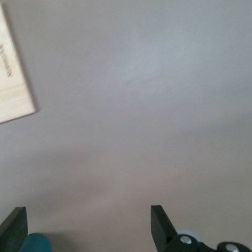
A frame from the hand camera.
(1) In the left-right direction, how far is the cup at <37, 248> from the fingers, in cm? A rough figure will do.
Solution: 13 cm left or so.
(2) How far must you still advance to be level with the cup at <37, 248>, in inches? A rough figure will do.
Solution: The cup at <37, 248>: 10 in.
